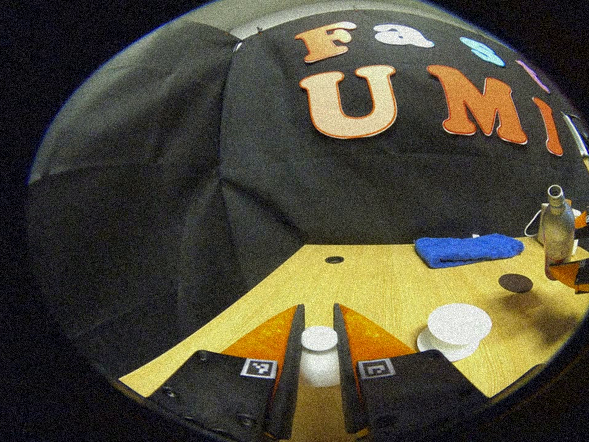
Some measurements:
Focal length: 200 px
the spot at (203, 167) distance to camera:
0.57 meters
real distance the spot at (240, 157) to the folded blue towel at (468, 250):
0.78 meters
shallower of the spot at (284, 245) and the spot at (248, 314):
the spot at (248, 314)
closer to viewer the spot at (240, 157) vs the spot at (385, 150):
the spot at (385, 150)
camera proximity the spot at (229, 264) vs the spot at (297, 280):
the spot at (297, 280)
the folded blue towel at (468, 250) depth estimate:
0.35 meters
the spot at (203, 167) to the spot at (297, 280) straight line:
0.49 meters
